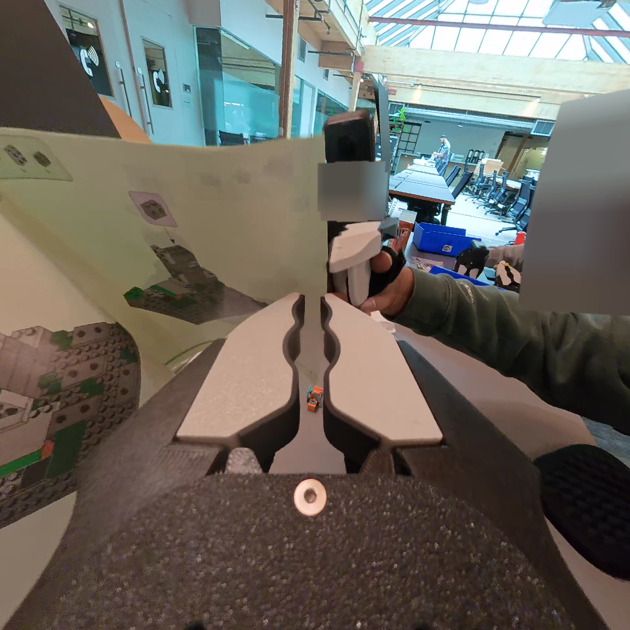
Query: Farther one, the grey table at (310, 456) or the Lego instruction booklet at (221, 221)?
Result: The grey table.
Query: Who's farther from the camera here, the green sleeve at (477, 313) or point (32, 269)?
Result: The green sleeve at (477, 313).
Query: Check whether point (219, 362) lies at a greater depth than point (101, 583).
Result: Yes.
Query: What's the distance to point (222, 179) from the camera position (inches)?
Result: 4.7 inches.
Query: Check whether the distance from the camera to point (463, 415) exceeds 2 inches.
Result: Yes.
